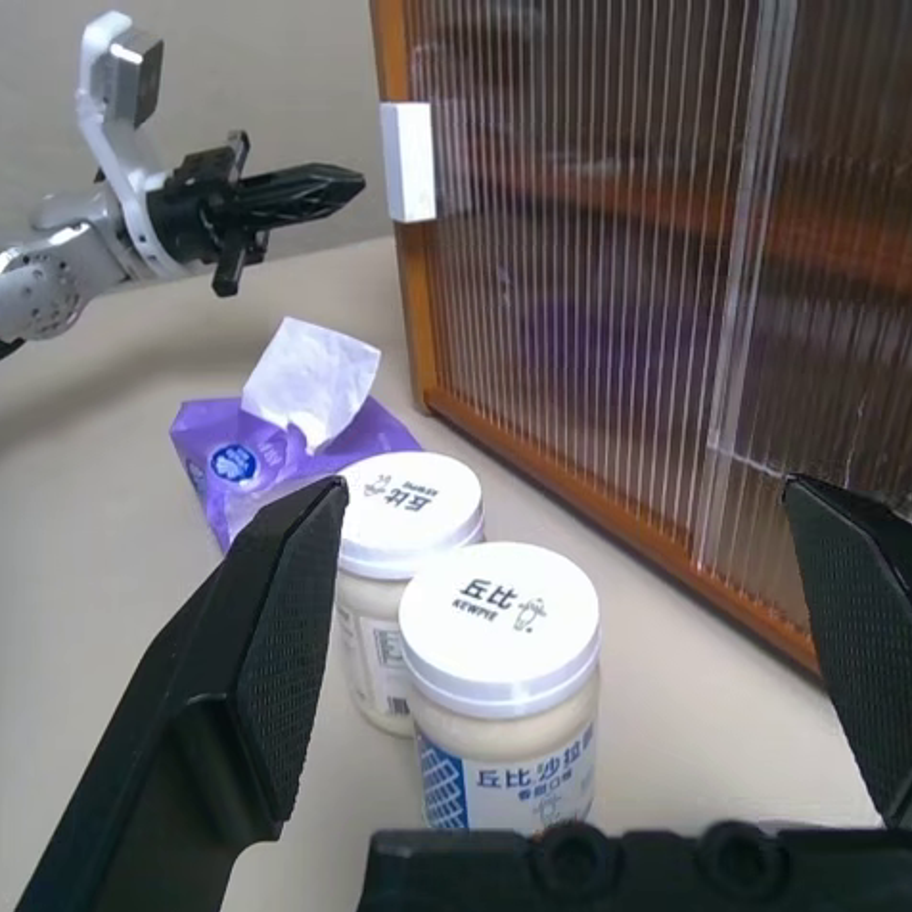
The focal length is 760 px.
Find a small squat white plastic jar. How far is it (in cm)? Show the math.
Position in the image: (499, 621)
Edges: (412, 687), (598, 687)
Span in the image = 598 - 412 = 186 px
Actual span ≈ 5.0 cm
Depth = focal length · actual span / span in the image = 760 · 5.0 / 186 = 20.4 cm
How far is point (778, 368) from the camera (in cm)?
25.3
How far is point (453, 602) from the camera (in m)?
0.209
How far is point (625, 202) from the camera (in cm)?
28.5
